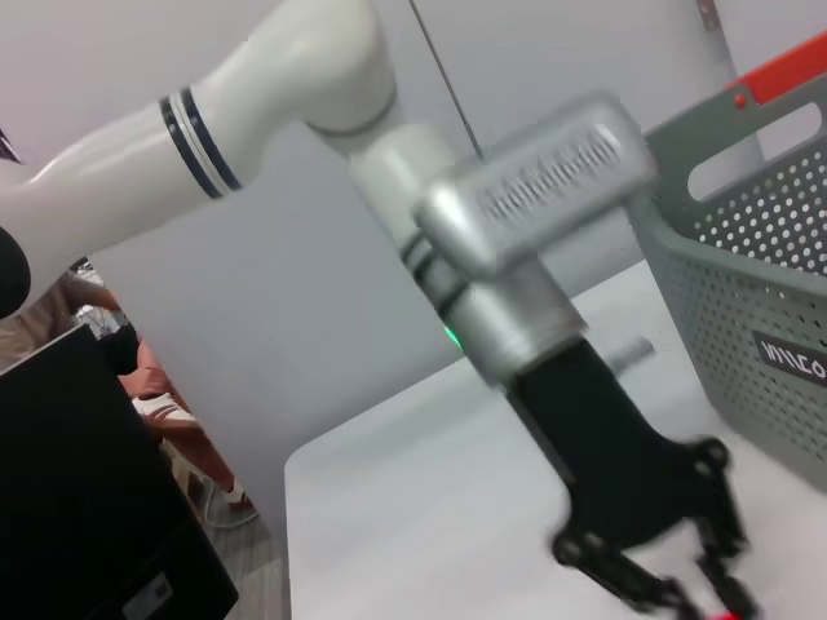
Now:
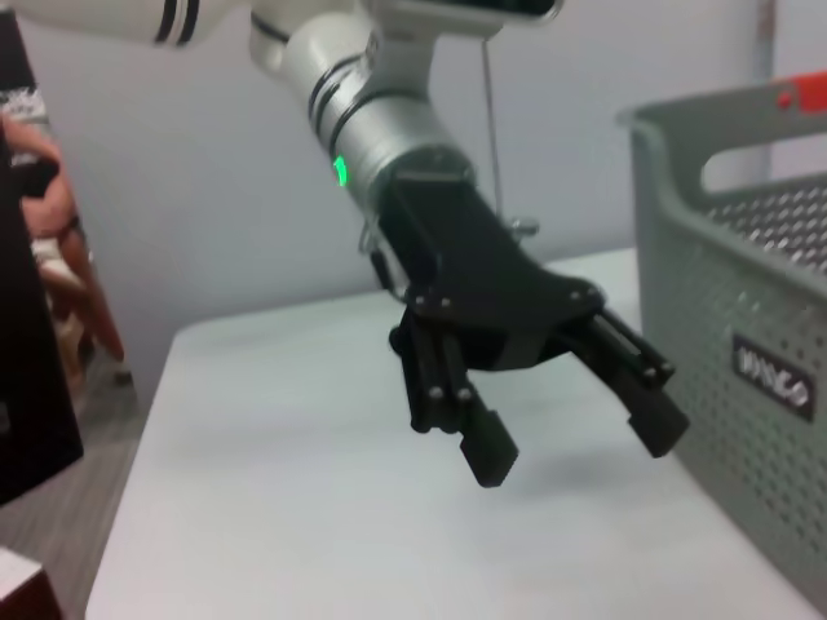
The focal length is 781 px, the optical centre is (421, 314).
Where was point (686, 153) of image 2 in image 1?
[665, 181]
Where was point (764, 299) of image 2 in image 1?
[762, 300]
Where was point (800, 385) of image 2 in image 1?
[816, 363]
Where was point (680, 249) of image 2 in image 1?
[684, 273]
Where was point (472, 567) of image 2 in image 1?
[603, 594]
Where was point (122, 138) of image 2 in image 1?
[189, 313]
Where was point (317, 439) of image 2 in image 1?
[436, 521]
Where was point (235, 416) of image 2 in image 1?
[361, 521]
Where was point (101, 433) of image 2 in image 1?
[235, 566]
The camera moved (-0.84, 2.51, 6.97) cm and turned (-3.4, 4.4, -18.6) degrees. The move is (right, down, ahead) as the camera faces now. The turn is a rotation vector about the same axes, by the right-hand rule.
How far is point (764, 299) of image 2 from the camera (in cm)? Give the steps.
In image 1: (762, 300)
Lens distortion: small
With the camera's turn undone = (762, 300) rotated by (3.4, -4.4, 18.6) degrees = (688, 352)
Disparity in x = 688 - 764 = -76 px
Pixels from centre = 688 - 421 = 267 px
Depth = (focal length × move right - pixels from centre × move ahead) / disparity = (781 × (-0.84) - 267 × 6.97) / (-76) = (-656.04 - 1860.99) / (-76) = -2517.03 / (-76) = 33.1 cm
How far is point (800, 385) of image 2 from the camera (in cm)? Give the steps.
In image 1: (816, 363)
Lens distortion: small
With the camera's turn undone = (816, 363) rotated by (3.4, -4.4, 18.6) degrees = (715, 426)
Disparity in x = 715 - 800 = -85 px
Pixels from centre = 715 - 421 = 294 px
Depth = (focal length × move right - pixels from centre × move ahead) / disparity = (781 × (-0.84) - 294 × 6.97) / (-85) = (-656.04 - 2049.18) / (-85) = -2705.22 / (-85) = 31.8 cm
